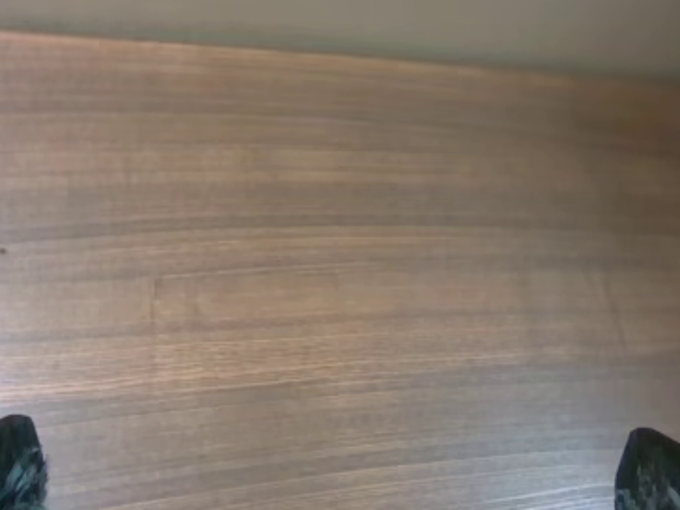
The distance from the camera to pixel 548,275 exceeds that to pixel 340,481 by 15 cm.
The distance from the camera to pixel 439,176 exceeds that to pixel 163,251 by 12 cm.
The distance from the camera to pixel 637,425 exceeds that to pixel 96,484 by 14 cm.
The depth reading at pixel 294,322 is 56 cm.
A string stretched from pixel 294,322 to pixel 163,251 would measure 14 cm.
